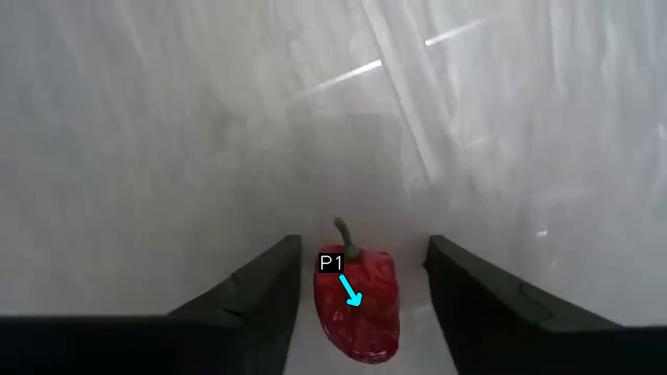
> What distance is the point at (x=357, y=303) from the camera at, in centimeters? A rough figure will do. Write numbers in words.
Ten centimetres.
